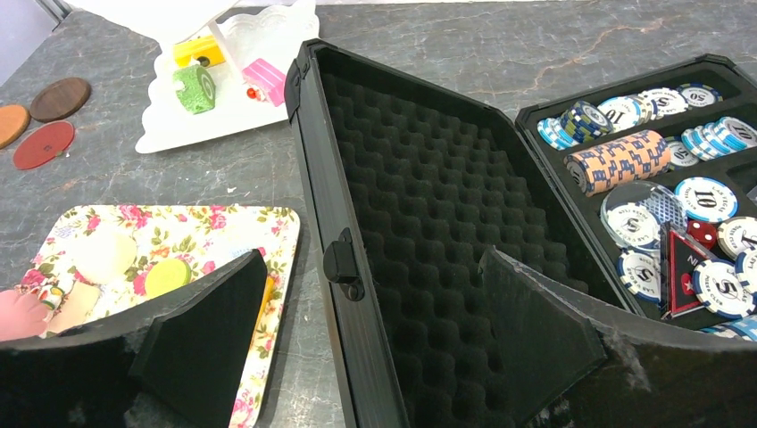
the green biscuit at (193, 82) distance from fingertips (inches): 17.3
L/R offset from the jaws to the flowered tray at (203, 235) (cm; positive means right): -18.3
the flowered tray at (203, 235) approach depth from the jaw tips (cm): 16.1
